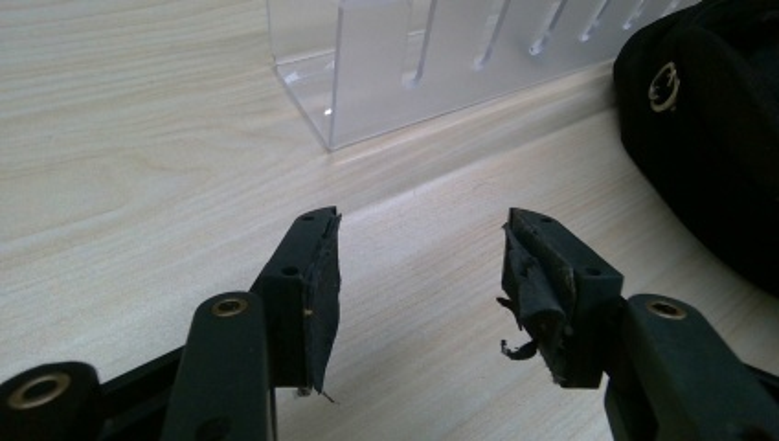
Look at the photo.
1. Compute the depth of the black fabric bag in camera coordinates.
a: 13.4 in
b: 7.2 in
b
